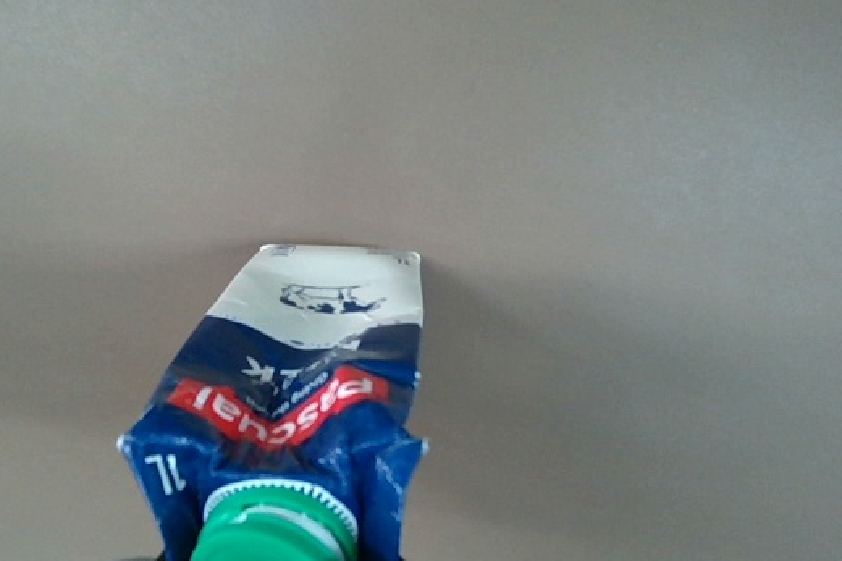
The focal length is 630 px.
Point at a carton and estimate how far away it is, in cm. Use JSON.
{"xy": [294, 435], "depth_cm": 14.4}
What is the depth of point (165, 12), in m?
0.285
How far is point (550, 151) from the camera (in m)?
0.296
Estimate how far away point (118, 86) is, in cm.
29.4
